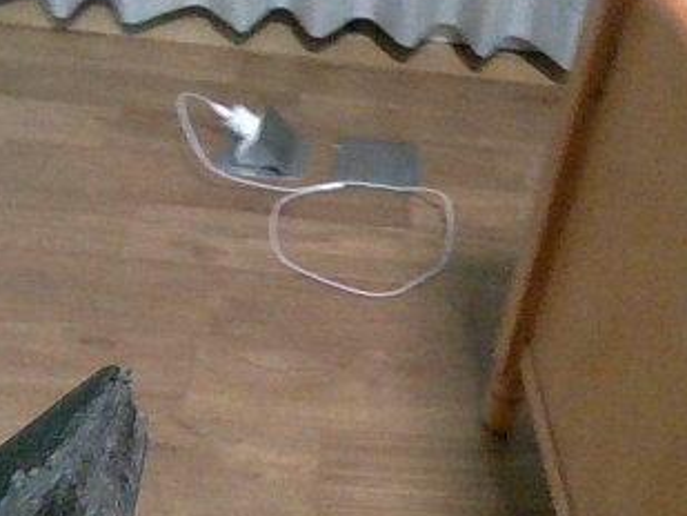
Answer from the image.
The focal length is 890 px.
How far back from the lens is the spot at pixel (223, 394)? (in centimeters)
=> It's about 92.9 cm away.
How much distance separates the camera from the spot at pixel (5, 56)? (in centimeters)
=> Roughly 150.1 cm.
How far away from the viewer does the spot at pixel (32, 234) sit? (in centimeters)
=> Somewhere near 111.9 cm.
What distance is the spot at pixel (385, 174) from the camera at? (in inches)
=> Roughly 51.7 in from the viewpoint.
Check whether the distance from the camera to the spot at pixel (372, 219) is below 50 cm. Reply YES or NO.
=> NO
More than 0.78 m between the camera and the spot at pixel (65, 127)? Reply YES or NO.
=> YES
